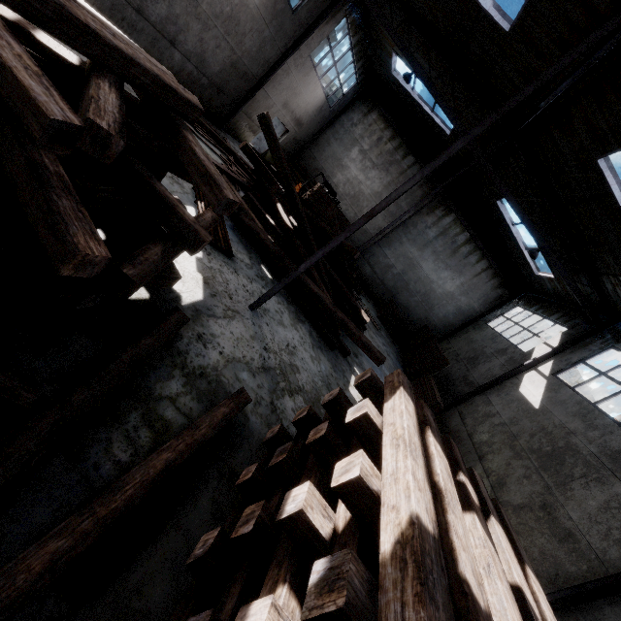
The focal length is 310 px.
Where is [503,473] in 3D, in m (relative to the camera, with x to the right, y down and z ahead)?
(5.67, 4.79, 9.15)

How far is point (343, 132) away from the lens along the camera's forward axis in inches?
784

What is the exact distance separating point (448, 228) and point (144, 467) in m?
20.9

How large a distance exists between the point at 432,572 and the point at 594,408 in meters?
11.0

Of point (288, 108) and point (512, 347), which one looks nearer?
point (512, 347)

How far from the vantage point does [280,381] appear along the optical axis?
5.37m

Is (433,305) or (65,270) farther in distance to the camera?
(433,305)

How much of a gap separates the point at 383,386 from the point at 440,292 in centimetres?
1876

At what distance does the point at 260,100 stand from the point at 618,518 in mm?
17874

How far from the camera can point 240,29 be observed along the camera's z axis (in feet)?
33.6

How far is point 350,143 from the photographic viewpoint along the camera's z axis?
1994 cm

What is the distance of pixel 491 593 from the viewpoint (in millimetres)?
2021

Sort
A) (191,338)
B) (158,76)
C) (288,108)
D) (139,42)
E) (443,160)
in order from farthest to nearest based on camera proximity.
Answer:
(288,108) → (139,42) → (443,160) → (191,338) → (158,76)

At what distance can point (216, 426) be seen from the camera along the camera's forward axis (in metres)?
3.29

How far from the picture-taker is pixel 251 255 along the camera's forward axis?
25.5 feet

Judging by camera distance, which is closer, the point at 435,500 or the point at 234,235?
the point at 435,500

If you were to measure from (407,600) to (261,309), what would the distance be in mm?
5495

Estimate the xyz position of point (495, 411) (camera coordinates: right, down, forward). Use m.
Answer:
(6.93, 3.80, 11.63)

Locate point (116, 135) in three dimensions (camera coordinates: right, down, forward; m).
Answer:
(-1.36, -1.23, 2.18)

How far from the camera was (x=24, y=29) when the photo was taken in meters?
2.59

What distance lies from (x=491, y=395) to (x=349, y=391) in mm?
8156

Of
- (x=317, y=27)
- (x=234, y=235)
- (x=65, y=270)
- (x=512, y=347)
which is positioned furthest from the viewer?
(x=512, y=347)

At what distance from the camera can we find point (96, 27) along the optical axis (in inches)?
99.3
